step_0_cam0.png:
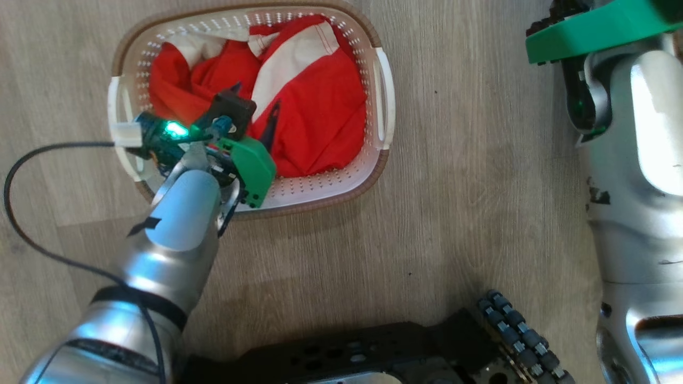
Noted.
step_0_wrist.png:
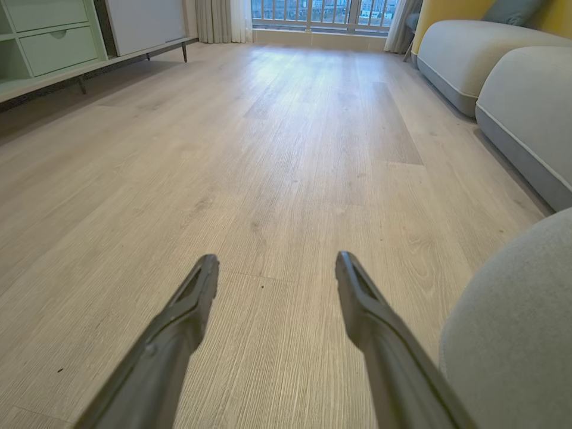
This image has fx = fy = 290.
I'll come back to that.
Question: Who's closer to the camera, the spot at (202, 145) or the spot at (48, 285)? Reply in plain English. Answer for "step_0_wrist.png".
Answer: The spot at (48, 285) is the nearer one.

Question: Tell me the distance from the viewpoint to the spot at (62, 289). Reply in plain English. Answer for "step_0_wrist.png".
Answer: It's 55.3 centimetres away.

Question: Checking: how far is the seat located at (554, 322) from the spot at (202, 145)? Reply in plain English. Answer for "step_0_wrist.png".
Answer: Estimated: 107.5 centimetres.

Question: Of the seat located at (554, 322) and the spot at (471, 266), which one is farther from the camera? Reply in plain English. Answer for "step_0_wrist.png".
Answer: That's the spot at (471, 266).

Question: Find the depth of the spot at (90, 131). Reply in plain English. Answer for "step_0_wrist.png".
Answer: Around 116.3 centimetres.

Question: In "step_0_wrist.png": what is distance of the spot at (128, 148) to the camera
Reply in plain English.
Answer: That's 105.3 centimetres.

